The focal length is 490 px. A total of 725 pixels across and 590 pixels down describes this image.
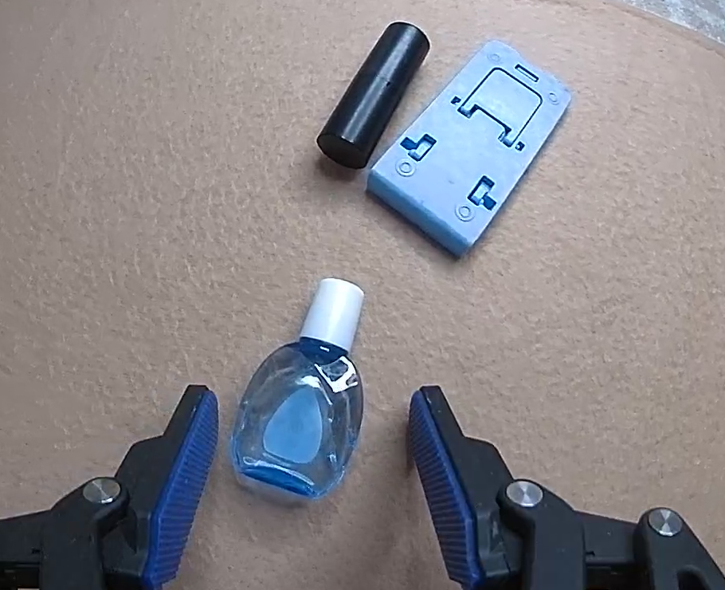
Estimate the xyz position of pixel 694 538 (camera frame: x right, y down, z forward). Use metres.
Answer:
(0.059, 0.042, 0.063)

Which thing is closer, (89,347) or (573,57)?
(89,347)

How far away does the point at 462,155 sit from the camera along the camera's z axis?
143 millimetres

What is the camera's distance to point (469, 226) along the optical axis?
0.137 m

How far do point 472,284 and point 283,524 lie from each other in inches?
3.43

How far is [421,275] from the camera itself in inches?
5.60

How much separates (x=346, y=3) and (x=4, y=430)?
7.76 inches

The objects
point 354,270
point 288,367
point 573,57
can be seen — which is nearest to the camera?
point 288,367

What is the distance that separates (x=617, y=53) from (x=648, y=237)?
0.266 ft

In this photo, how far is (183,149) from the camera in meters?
0.149

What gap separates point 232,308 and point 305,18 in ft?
0.364

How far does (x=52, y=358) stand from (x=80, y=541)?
0.303ft

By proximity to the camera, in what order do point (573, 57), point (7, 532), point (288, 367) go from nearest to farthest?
point (7, 532) → point (288, 367) → point (573, 57)

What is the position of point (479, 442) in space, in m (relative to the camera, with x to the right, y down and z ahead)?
(0.024, 0.030, 0.096)

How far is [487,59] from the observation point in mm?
154

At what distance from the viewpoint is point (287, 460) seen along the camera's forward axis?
4.51 inches

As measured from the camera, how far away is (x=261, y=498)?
0.417 ft

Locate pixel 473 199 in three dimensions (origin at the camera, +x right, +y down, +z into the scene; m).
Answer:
(0.033, -0.028, 0.141)

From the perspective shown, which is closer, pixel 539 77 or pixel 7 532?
pixel 7 532

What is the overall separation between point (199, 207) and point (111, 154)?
4.1 centimetres

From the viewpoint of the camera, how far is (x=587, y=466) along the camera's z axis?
0.432ft

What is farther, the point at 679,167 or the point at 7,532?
the point at 679,167

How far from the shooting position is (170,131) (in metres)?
0.150
